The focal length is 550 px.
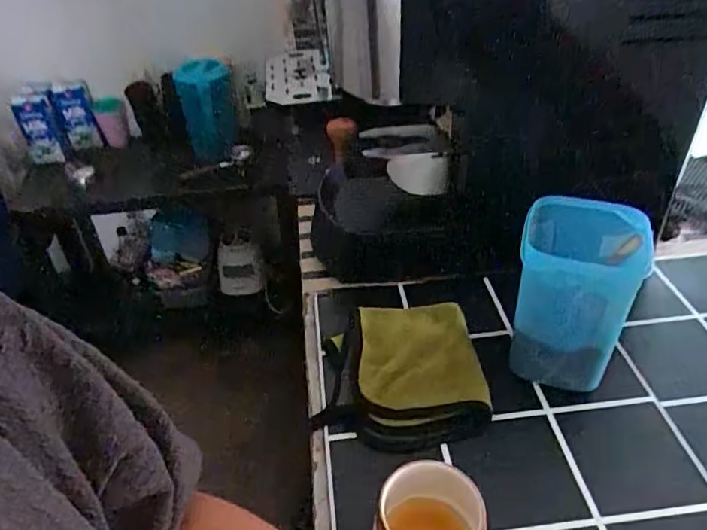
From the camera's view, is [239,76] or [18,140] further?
[18,140]

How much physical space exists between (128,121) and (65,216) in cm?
38.8

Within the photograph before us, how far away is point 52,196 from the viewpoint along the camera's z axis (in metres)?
1.766

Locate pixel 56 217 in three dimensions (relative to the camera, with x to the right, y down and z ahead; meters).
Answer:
(-0.990, -0.159, 1.820)

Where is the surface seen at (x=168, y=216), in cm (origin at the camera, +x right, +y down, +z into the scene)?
(-60.3, -15.8, 178.2)

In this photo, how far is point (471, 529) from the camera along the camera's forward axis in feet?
1.129

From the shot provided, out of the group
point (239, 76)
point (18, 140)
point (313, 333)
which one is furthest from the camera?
point (18, 140)

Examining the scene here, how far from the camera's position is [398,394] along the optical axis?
48.9 cm

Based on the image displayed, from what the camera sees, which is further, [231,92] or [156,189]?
[156,189]

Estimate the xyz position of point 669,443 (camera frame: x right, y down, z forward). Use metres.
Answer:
(0.265, 0.149, 0.458)

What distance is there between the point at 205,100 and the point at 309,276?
112.0 centimetres

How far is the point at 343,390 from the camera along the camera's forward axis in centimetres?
50.6

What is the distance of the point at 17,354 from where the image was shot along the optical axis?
9.50 inches

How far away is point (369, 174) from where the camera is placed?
2.115 feet

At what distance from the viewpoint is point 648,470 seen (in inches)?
17.36

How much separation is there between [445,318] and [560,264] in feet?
0.476

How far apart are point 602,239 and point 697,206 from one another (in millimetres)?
365

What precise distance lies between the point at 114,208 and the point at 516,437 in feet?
5.274

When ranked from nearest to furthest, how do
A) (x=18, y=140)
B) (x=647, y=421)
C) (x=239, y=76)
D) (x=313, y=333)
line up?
(x=647, y=421) → (x=313, y=333) → (x=239, y=76) → (x=18, y=140)

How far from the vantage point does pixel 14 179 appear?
1739 millimetres

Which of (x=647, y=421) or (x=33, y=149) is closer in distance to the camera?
(x=647, y=421)

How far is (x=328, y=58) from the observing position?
3.288ft

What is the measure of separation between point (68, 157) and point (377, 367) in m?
1.542
